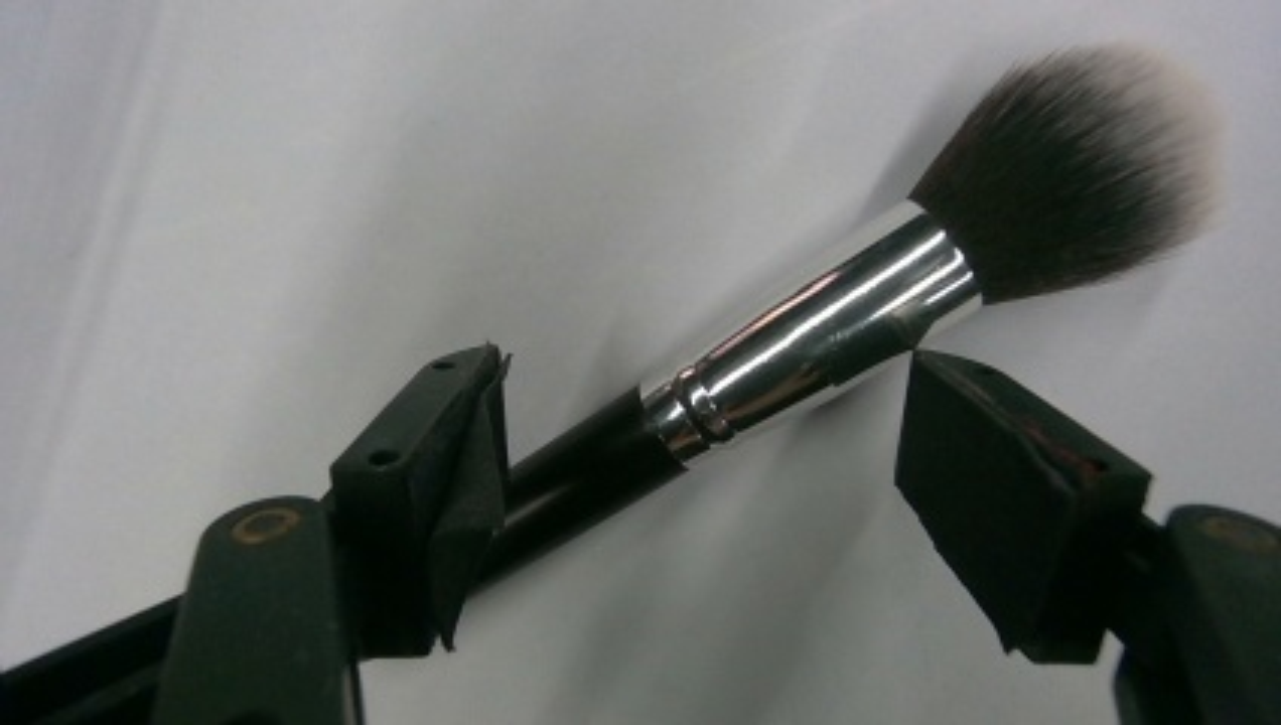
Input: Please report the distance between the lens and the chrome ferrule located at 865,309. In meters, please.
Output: 0.097 meters
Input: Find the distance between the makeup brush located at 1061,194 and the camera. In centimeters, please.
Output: 9.4 centimeters
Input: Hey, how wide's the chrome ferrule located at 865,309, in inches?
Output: 0.6 inches
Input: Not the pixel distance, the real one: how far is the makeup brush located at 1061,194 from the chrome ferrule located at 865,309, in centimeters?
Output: 3.2 centimeters
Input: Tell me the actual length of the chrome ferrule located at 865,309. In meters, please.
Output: 0.052 meters
